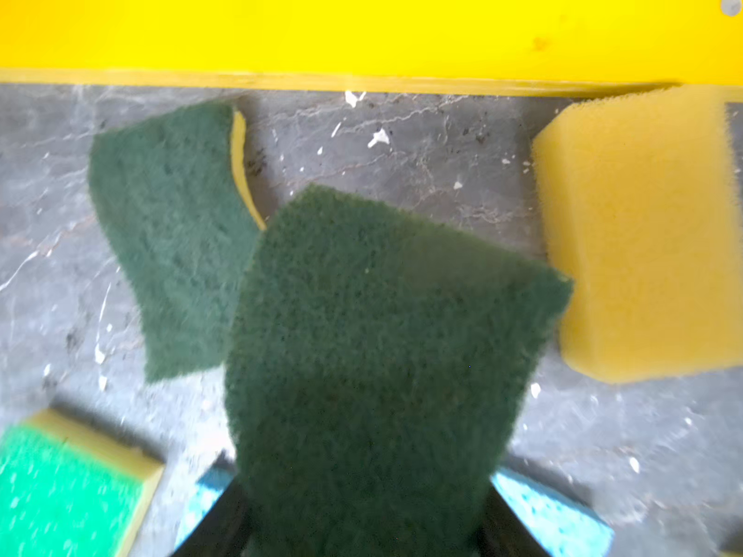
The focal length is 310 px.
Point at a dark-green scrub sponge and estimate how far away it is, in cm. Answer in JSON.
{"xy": [173, 213], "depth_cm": 13.7}
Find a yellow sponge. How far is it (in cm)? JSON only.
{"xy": [637, 188], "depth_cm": 13.1}
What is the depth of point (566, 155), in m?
0.134
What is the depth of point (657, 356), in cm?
12.8
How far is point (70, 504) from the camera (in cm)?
14.1
